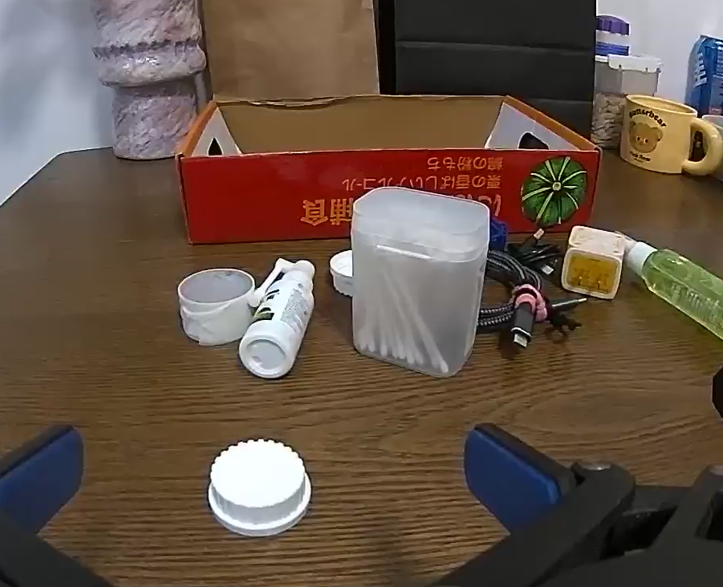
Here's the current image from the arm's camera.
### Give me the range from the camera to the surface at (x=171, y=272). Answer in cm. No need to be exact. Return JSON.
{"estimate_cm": 41}

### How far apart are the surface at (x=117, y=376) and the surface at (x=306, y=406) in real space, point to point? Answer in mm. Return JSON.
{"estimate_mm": 106}

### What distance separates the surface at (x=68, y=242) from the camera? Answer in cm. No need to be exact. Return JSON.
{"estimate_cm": 46}

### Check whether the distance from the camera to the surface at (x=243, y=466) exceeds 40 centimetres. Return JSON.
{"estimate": false}

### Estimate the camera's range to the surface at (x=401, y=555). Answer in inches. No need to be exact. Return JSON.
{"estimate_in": 8}

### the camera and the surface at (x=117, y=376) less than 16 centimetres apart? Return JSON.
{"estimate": false}

